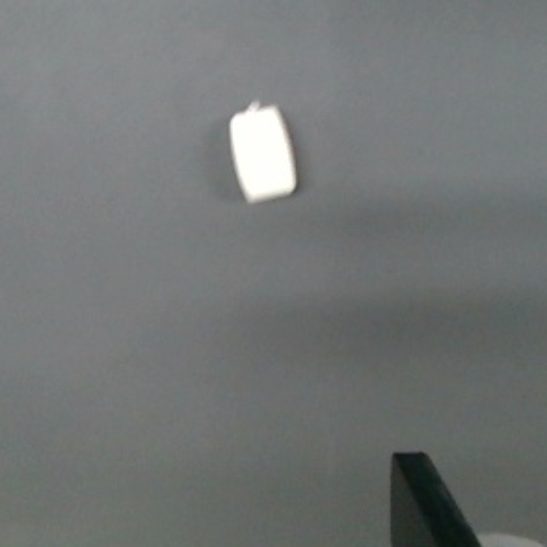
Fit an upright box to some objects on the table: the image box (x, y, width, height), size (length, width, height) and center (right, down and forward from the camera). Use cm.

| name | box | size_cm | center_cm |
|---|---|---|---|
| small white plastic object | [231, 102, 67, 101] | [6.5, 4.1, 2.5] | [-0.8, -8.6, 51.2] |

